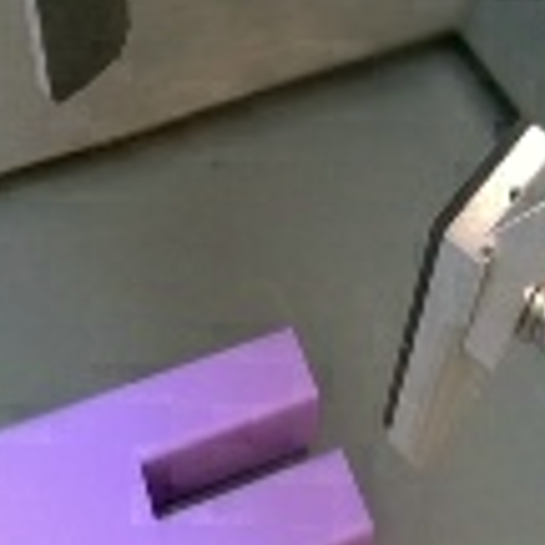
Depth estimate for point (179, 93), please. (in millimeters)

286 mm

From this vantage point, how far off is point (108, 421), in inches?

8 in

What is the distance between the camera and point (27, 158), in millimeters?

268 mm

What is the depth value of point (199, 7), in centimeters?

29 cm

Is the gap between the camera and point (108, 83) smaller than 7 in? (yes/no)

no

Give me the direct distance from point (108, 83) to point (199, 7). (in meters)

0.04 m

